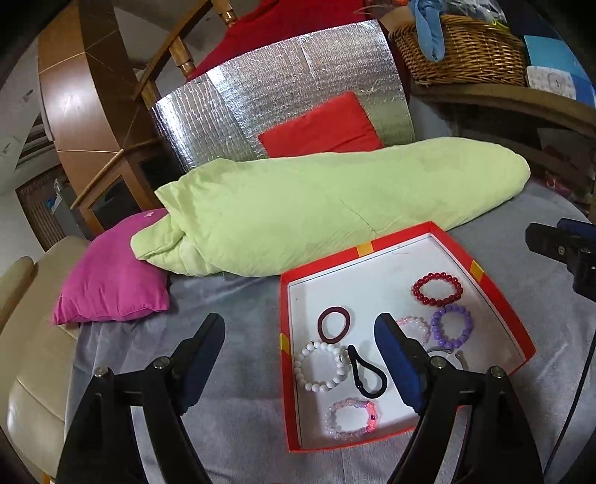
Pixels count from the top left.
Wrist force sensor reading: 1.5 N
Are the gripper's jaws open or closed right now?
The jaws at the bottom of the view are open, with a wide gap between them.
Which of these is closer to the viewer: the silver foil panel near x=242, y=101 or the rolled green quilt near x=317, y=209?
rolled green quilt
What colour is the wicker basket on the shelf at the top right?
Brown
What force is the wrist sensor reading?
1.5 N
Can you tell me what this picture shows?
A robot gripper is over a grey cloth surface with a red-rimmed tray of bracelets, a long light green padded bundle, a pink pillow and a silver foil sheet, with wooden furniture and a wicker basket behind.
